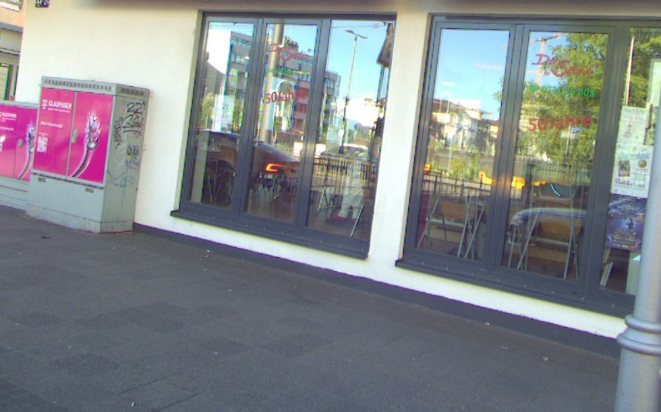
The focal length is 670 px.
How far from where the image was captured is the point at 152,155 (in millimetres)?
8256

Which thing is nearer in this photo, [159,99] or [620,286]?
[620,286]

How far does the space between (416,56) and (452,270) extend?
2006 mm

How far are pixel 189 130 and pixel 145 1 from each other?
1.75 metres

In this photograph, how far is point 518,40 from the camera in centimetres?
591

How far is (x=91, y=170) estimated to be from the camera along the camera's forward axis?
807 centimetres

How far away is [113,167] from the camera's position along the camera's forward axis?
7978 millimetres

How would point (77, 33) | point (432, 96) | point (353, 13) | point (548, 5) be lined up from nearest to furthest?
1. point (548, 5)
2. point (432, 96)
3. point (353, 13)
4. point (77, 33)

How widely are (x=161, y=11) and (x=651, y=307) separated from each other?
6270 mm

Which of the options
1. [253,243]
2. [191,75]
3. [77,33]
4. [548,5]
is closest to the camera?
[548,5]

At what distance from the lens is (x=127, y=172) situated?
26.8ft

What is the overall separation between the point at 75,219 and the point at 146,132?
1.29 m

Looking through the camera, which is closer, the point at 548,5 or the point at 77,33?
the point at 548,5

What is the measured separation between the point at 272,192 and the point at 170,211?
4753 millimetres

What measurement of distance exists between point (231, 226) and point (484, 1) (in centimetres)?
362

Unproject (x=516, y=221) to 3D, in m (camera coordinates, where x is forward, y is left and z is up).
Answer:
(6.44, -1.82, -0.15)

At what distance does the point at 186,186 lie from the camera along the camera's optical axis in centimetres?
800

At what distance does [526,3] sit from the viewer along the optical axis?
575 centimetres

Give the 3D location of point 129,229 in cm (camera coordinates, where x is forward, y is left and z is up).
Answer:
(833, 244, -26)

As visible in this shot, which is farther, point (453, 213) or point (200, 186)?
point (200, 186)

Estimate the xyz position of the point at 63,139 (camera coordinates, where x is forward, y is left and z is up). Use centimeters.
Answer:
(834, 328, 80)

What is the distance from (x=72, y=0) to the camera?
357 inches

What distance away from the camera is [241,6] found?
7472mm
